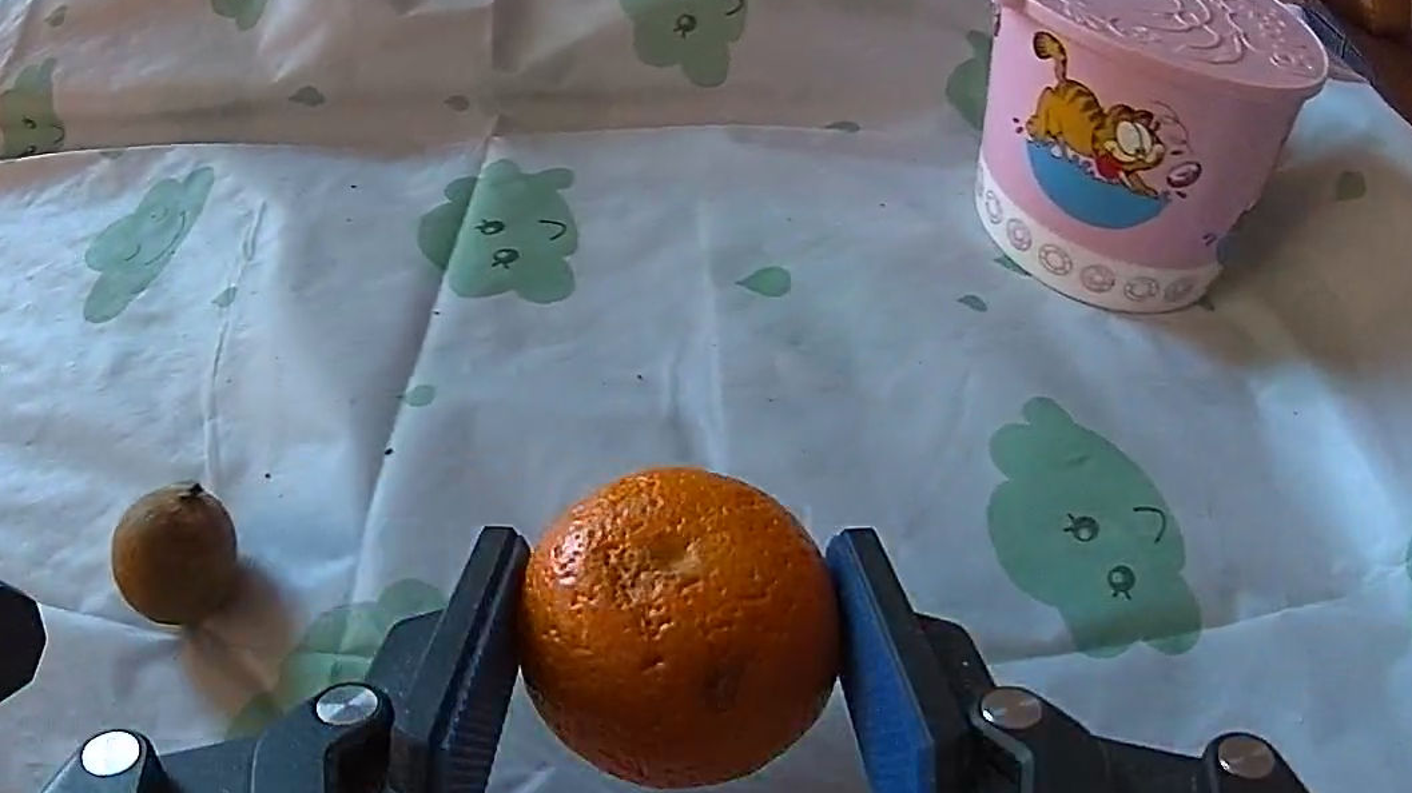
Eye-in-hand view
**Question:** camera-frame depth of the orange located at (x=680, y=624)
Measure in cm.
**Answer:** Roughly 9.4 centimeters from the viewpoint.

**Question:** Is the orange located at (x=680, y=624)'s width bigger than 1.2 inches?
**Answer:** Yes.

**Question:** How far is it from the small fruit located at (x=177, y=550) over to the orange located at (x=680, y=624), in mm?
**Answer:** Straight line: 100 millimeters.

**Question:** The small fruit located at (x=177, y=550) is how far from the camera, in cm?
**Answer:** Somewhere near 12.9 centimeters.

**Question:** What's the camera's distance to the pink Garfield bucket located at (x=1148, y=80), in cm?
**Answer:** Close to 15.8 centimeters.

